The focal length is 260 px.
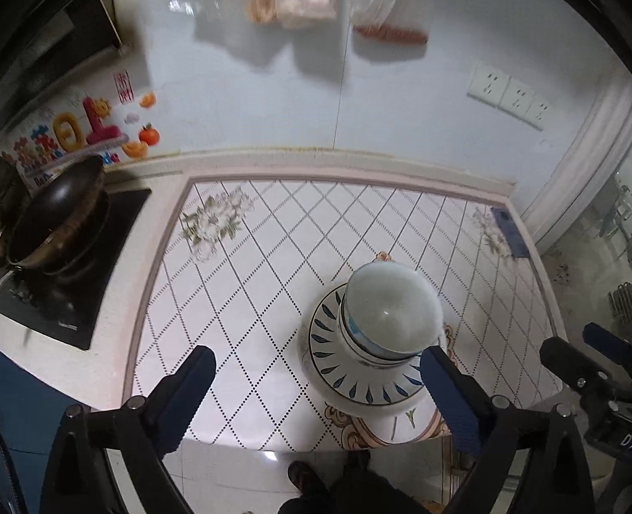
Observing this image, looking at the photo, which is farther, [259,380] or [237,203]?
[237,203]

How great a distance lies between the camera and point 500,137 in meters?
0.46

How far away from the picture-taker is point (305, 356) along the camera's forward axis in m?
0.30

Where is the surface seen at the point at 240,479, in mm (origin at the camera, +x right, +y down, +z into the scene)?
(-320, 922, 745)

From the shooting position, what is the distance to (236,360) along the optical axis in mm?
329

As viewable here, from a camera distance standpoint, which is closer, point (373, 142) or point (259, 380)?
point (259, 380)

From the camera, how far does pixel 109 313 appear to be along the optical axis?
0.34m

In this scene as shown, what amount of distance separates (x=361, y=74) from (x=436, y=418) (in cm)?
59.3

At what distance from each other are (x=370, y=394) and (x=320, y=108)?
1.668ft

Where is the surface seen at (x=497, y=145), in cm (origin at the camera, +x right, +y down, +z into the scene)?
(44.9, -28.7, 48.5)

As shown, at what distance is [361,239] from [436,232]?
168 millimetres

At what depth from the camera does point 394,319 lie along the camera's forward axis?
302 mm

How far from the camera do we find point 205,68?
1.200 feet

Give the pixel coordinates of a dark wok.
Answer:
(58, 214)

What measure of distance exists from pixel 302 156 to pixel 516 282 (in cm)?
55.3

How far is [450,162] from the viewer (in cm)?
55.7

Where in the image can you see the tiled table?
(273,261)

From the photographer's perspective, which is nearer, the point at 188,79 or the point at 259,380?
the point at 259,380

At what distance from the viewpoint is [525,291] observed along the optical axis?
42.3 centimetres
